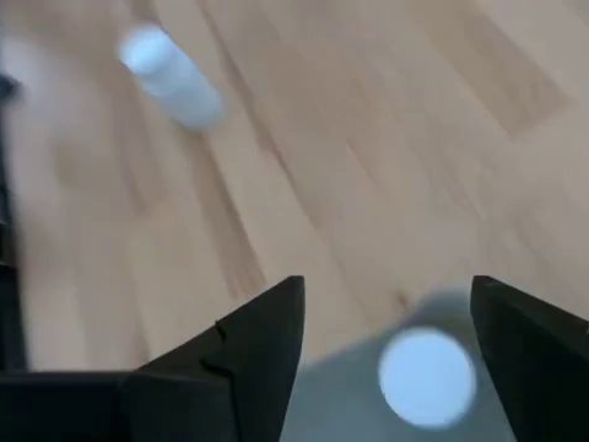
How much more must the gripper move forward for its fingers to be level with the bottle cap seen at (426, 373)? Looks like 28 millimeters.
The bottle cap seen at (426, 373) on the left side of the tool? No
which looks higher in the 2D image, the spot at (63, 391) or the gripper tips In the 2D image, the gripper tips appear higher than the spot at (63, 391).
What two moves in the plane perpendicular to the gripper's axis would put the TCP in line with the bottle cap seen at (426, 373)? The gripper should go 20 millimeters to the right and 53 millimeters down.
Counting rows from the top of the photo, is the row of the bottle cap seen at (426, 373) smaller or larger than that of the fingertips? The row number is larger for the bottle cap seen at (426, 373).
